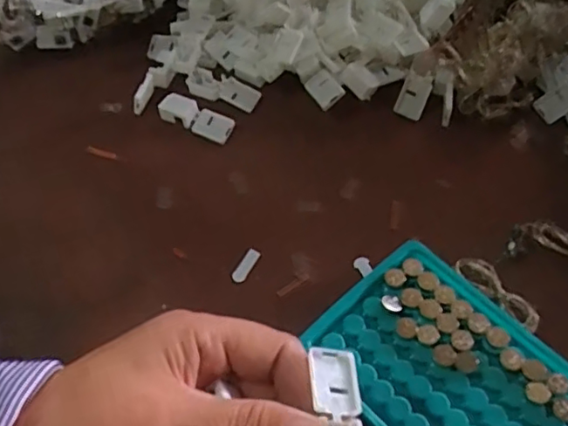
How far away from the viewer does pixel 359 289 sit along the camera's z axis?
0.332m

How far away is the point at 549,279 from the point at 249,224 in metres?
0.187

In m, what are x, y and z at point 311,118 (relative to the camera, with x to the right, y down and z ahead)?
(0.020, -0.068, 0.425)

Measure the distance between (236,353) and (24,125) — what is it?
299 millimetres

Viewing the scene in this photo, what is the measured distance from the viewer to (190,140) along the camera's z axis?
42.5 cm

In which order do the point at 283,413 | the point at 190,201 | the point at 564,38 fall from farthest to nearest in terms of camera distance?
the point at 564,38 → the point at 190,201 → the point at 283,413

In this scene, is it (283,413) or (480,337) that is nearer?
(283,413)

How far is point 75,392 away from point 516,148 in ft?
1.072

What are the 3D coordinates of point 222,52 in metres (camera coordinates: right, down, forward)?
(-0.048, -0.124, 0.455)

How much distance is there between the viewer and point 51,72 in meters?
0.477

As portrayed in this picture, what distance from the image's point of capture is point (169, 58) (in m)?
0.449

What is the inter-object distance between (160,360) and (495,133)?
0.296 meters

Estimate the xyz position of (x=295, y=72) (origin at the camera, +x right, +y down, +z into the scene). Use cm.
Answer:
(0.8, -10.4, 43.4)

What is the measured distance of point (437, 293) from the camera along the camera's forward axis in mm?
324

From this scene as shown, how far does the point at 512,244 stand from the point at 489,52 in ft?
0.461

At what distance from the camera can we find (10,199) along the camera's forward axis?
16.05 inches

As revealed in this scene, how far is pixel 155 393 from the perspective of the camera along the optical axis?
0.720 ft

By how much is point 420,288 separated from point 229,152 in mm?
170

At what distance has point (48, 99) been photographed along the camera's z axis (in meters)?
0.459

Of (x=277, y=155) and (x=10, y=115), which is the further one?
(x=10, y=115)

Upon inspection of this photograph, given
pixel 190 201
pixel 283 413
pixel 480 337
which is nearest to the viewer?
pixel 283 413

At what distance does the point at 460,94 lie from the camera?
0.432 meters

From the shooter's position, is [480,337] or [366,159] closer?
[480,337]
